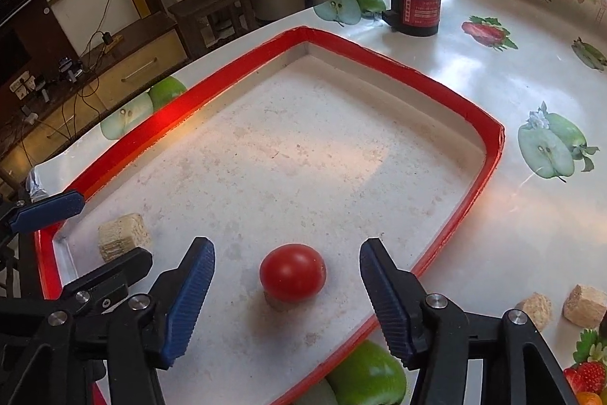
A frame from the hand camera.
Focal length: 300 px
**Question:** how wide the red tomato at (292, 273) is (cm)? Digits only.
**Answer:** 3.2

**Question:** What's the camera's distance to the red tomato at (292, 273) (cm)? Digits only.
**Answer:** 13.2

